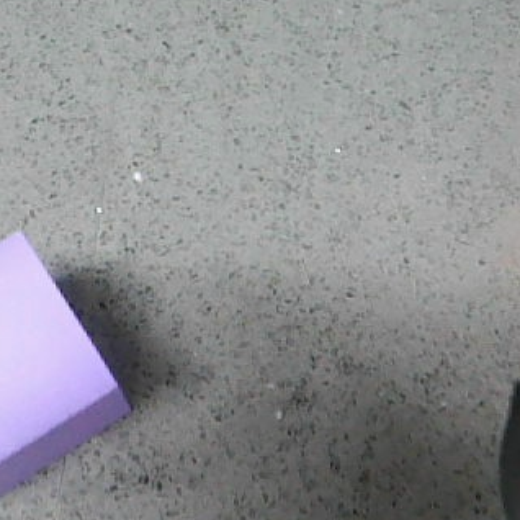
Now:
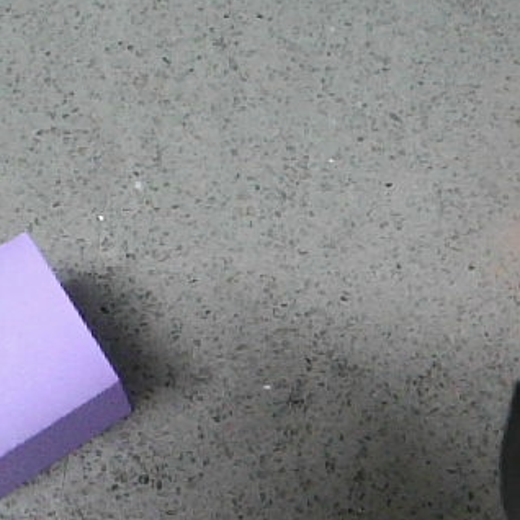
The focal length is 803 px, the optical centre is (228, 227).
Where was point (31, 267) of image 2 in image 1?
[26, 268]
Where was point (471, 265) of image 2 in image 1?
[482, 260]
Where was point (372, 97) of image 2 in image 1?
[380, 83]
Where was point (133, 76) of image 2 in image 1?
[132, 61]
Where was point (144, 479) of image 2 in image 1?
[144, 480]
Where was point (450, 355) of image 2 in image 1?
[458, 353]
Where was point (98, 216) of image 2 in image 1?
[97, 208]
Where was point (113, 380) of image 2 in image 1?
[111, 385]
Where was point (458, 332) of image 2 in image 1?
[467, 330]
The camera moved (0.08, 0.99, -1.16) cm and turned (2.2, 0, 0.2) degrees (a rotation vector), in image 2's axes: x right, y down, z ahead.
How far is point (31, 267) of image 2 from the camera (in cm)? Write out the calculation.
In image 1: (26, 268)
Lens distortion: small
With the camera's turn undone = (26, 268) rotated by (-2.2, 0, -0.2) degrees = (26, 300)
Parallax in y = 300 − 267 = 33 px
Pixels from centre = 300 − 227 = 73 px
Depth = (focal length × move down − pixels from centre × move ahead) ÷ parallax = (803 × 0.99 − 73 × (-1.16)) ÷ 33 = (794.97 − (-84.68)) ÷ 33 = 879.65 ÷ 33 = 26.7 cm
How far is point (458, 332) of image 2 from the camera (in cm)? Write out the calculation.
In image 1: (467, 330)
Lens distortion: small
With the camera's turn undone = (467, 330) rotated by (-2.2, 0, -0.2) degrees = (469, 361)
Parallax in y = 361 − 332 = 29 px
Pixels from centre = 361 − 227 = 134 px
Depth = (focal length × move down − pixels from centre × move ahead) ÷ parallax = (803 × 0.99 − 134 × (-1.16)) ÷ 29 = (794.97 − (-155.44)) ÷ 29 = 950.41 ÷ 29 = 32.8 cm
